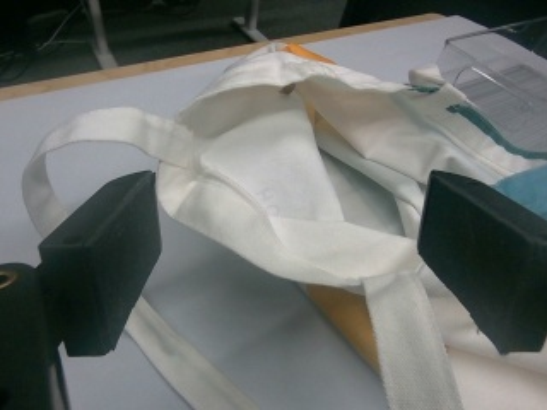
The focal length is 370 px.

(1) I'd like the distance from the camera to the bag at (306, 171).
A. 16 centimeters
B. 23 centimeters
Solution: B. 23 centimeters
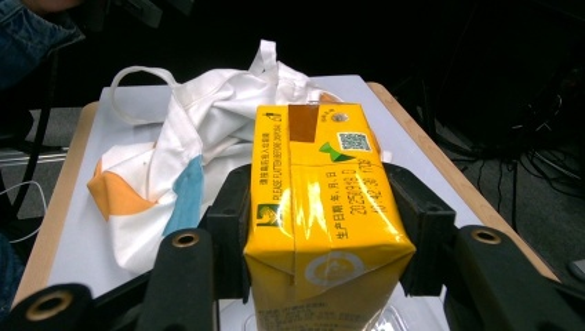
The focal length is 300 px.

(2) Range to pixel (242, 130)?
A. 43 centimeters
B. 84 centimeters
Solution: A. 43 centimeters
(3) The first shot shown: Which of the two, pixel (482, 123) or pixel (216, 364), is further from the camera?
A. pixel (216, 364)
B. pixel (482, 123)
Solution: B. pixel (482, 123)
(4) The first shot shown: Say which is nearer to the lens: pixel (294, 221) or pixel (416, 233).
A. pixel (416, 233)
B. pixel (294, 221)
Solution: B. pixel (294, 221)
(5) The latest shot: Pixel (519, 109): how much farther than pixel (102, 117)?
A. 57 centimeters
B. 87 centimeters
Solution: B. 87 centimeters
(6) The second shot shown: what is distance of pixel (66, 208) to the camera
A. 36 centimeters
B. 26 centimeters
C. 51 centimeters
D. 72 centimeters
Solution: A. 36 centimeters
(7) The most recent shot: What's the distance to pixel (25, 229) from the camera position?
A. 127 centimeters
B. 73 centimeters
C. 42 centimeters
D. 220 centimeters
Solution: C. 42 centimeters
